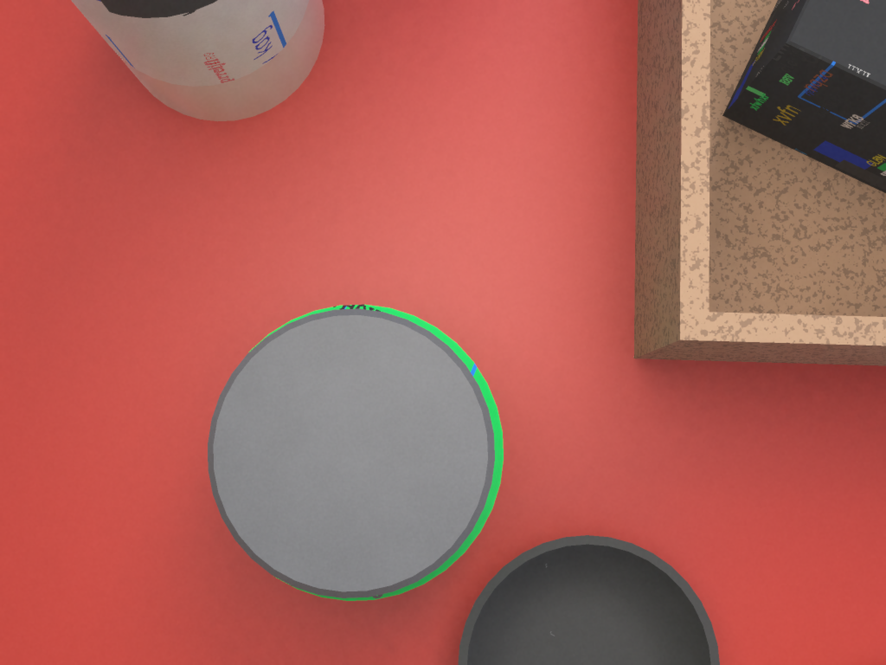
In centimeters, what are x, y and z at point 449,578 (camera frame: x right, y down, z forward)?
(0.2, 8.8, 38.0)

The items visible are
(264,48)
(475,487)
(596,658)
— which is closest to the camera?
(475,487)

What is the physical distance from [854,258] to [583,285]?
99 mm

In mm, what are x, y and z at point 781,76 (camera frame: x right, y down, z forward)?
(108, -82, 342)

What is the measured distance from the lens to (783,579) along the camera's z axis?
0.380 m

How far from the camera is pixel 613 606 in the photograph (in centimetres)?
37.5

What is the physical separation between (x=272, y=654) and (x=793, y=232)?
0.791 feet

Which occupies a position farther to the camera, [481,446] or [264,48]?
[264,48]

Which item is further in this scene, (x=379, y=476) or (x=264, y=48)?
(x=264, y=48)

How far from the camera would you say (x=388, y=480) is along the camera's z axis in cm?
29.0

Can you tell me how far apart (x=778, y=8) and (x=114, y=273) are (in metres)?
0.258

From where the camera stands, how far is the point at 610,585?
0.374 metres

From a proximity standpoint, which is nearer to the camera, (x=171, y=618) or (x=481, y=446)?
(x=481, y=446)

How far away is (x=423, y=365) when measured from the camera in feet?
0.961

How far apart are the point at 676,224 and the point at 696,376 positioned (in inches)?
3.29

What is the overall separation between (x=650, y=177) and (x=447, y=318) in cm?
8.7

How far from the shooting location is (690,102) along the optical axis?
0.320 meters

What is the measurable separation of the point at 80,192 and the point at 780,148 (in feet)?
0.848

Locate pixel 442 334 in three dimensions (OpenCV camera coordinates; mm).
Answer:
(0, 1, 313)

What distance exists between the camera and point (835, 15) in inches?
12.61

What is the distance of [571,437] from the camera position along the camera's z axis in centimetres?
38.5

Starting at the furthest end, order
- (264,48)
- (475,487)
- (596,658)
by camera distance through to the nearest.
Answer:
1. (596,658)
2. (264,48)
3. (475,487)

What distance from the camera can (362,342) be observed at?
0.963 feet
